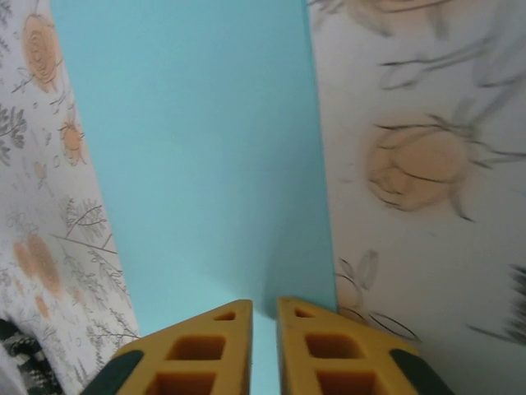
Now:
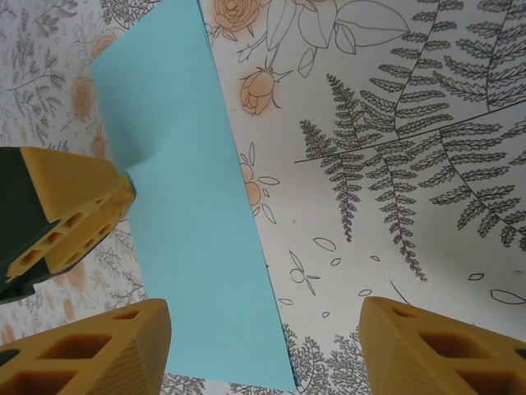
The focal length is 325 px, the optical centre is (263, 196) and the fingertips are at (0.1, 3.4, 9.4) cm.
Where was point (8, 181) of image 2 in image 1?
out of view
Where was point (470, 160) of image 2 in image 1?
out of view
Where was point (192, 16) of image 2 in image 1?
out of view
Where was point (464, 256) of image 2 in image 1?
out of view
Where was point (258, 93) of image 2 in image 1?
[418, 171]
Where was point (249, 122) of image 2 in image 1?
[378, 213]
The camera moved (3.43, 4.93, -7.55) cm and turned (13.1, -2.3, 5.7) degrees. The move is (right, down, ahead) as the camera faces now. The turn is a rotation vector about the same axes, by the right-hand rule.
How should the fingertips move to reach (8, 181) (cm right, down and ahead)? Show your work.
Same point in image 1: out of view, so can't triangulate
Depth ~ 13.3 cm
Right of the camera ~ -10.6 cm
Down from the camera ~ -0.6 cm
From the fingertips = (right, down, depth) - fingertips = (-10.6, -0.6, 13.3) - (0.1, 3.4, 9.4) = (-10.7, -4.0, 3.9) cm
Would the fingertips close on that exact spot? no
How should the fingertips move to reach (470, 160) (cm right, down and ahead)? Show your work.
Same point in image 1: out of view, so can't triangulate
Depth ~ 9.5 cm
Right of the camera = (x - centre x) * depth / focal length = (470 - 263) * 9.5 / 325 = 6.1 cm
Down from the camera = (y - centre y) * depth / focal length = (160 - 196) * 9.5 / 325 = -1.1 cm
From the fingertips = (right, down, depth) - fingertips = (6.1, -1.1, 9.5) - (0.1, 3.4, 9.4) = (6.0, -4.5, 0.1) cm
Would the fingertips close on that exact spot? no
